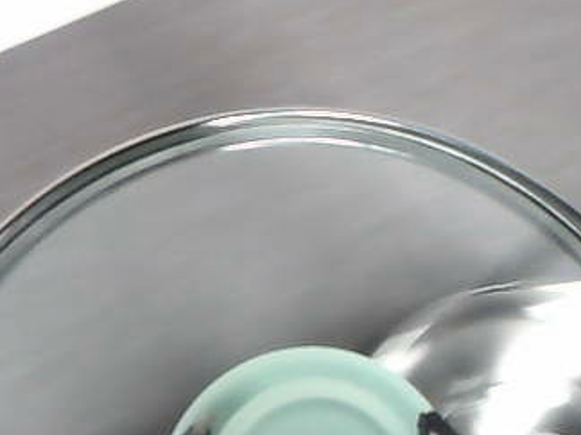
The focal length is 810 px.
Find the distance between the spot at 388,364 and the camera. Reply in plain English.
Along the camera's viewing axis, the spot at 388,364 is 19.0 cm out.
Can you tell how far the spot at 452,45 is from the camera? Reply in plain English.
Looking through the camera, the spot at 452,45 is about 54.0 cm away.
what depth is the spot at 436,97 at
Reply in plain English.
The spot at 436,97 sits 52.2 cm from the camera.
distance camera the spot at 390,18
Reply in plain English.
The photo places the spot at 390,18 at a depth of 55.2 cm.
